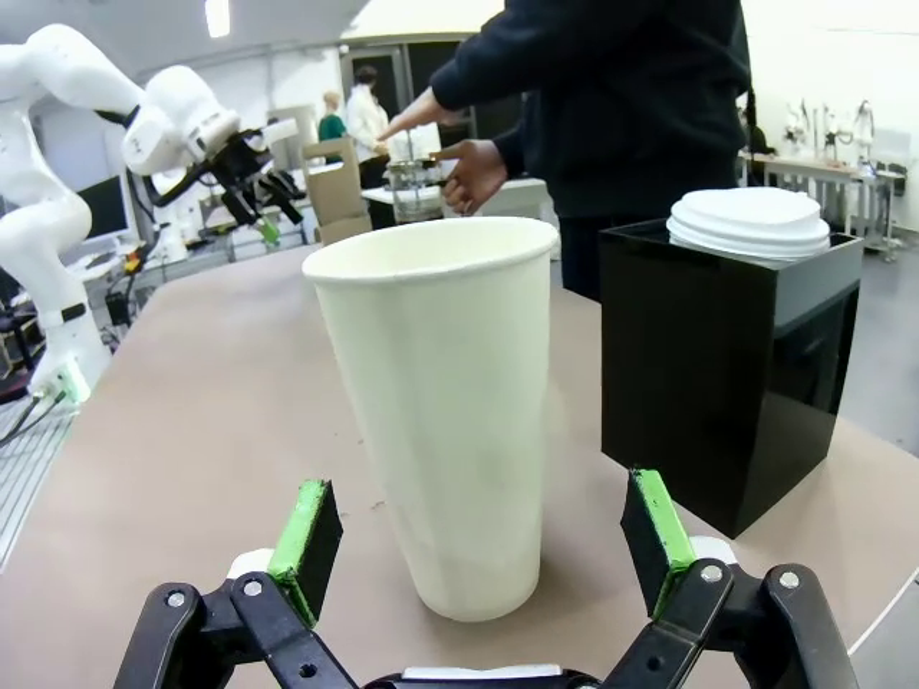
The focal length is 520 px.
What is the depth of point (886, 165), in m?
3.591
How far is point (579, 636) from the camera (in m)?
0.202
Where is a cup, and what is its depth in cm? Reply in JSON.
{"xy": [438, 416], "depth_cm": 16.0}
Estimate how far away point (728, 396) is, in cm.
21.5
